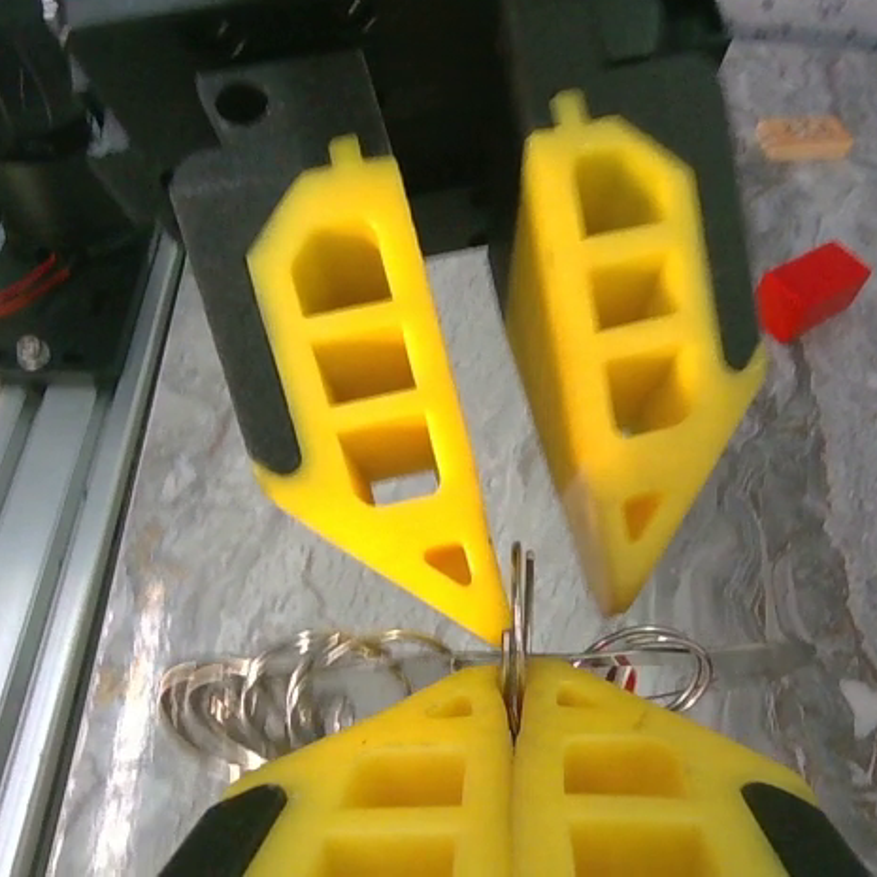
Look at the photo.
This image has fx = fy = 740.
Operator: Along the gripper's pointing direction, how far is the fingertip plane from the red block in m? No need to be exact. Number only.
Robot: 0.31
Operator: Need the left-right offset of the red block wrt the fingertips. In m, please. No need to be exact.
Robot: right 0.16
